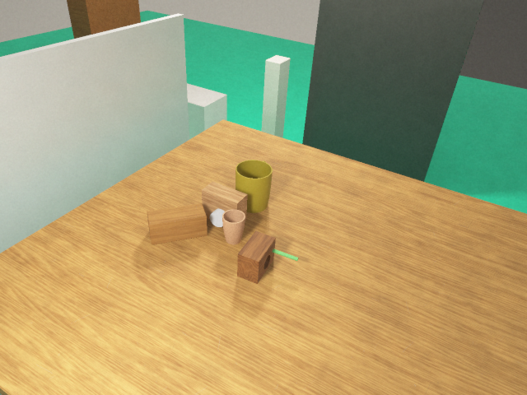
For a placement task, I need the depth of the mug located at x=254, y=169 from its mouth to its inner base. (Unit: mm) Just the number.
89
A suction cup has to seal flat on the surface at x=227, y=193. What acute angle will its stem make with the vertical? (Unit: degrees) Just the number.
0
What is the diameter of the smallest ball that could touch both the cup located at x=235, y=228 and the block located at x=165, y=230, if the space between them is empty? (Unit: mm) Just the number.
34
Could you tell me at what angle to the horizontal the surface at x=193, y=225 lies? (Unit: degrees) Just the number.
90
